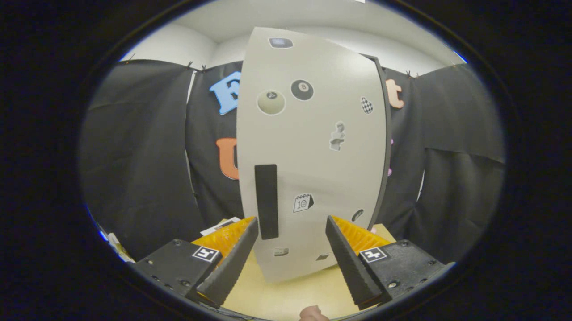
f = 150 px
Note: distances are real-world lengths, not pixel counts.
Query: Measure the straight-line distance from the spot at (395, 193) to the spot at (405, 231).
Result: 529 mm.
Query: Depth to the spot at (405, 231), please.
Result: 900 mm.
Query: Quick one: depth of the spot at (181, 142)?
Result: 810 mm.
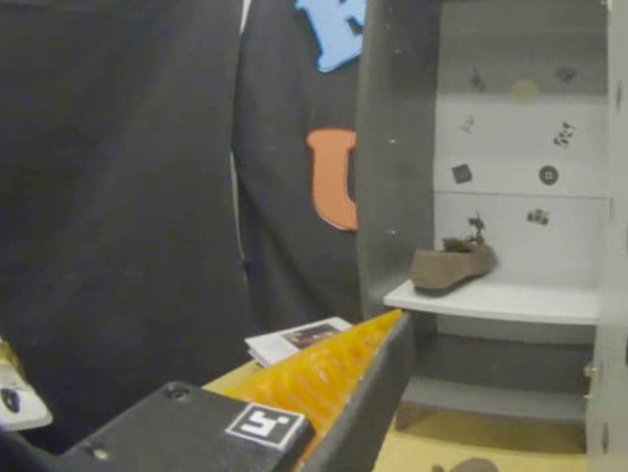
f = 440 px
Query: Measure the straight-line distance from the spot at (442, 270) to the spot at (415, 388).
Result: 252 mm.
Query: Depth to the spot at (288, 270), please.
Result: 1281 mm.
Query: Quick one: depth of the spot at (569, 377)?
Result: 618 mm.
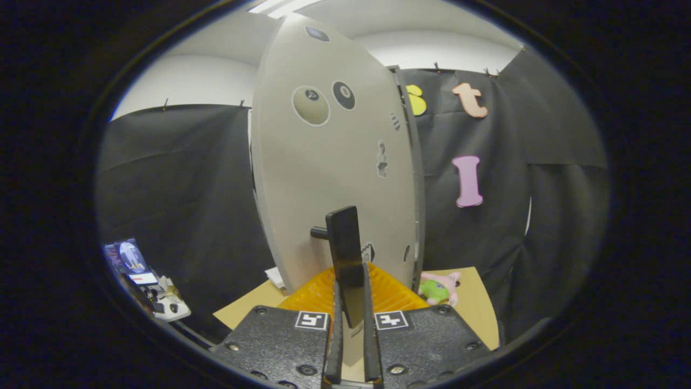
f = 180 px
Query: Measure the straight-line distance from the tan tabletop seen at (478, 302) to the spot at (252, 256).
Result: 1358 mm.
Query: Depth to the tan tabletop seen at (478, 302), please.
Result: 449 mm.
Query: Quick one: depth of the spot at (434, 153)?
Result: 840 mm.
